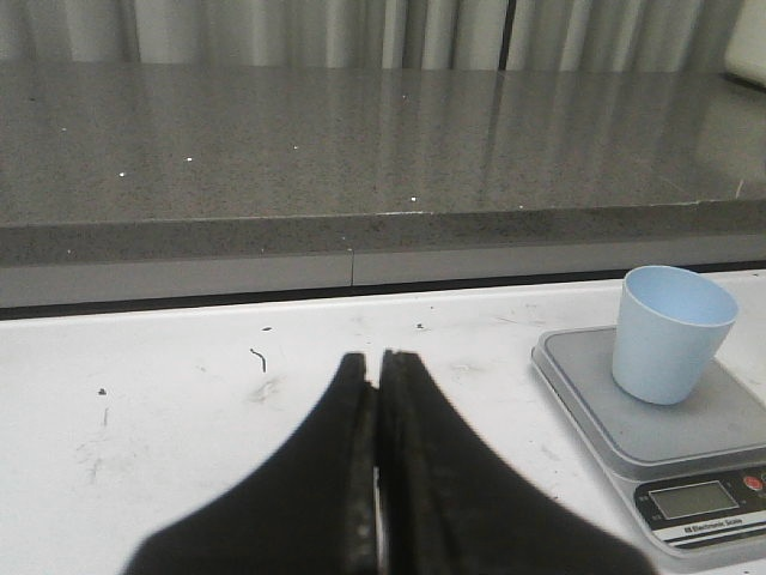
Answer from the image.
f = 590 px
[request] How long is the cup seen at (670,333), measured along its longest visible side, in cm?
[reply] Around 10.1cm long.
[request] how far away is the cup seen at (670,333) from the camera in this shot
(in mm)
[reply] Somewhere near 393mm.
